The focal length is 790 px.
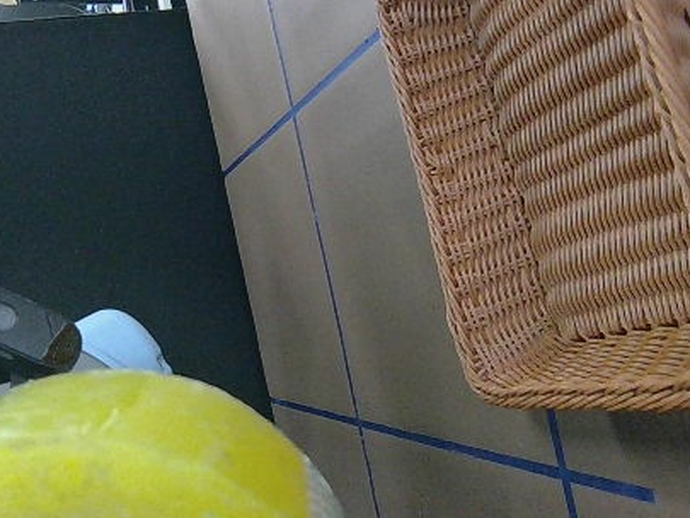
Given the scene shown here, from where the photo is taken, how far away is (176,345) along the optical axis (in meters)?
1.320

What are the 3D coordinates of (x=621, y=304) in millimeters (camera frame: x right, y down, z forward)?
(169, 28, 506)

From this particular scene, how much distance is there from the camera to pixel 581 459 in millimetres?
591

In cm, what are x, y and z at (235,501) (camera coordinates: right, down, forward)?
(-1.4, 3.1, 9.9)

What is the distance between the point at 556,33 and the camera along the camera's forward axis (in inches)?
20.17

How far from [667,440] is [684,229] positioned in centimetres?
14.2

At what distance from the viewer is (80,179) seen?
4.241 feet

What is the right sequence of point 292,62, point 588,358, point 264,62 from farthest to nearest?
point 264,62 > point 292,62 > point 588,358

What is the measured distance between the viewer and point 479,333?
0.575 m

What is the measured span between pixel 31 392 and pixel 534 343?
0.491 m

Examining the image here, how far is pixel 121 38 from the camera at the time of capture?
134.8 centimetres

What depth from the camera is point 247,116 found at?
117.7 cm

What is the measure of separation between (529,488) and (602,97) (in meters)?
0.332

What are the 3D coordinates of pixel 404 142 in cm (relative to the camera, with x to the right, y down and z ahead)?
(5.5, -11.0, 74.7)

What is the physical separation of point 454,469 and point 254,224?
586 millimetres

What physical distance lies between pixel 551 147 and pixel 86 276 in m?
0.937

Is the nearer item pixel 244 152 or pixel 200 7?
pixel 244 152

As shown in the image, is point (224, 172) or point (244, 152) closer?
point (244, 152)

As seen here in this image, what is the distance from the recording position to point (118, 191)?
1313 mm

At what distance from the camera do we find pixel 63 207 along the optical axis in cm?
127.7

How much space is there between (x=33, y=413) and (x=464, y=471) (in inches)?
27.36

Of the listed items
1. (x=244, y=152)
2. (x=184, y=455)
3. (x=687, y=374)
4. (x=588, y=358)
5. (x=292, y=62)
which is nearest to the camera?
(x=184, y=455)

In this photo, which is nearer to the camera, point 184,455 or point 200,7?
point 184,455
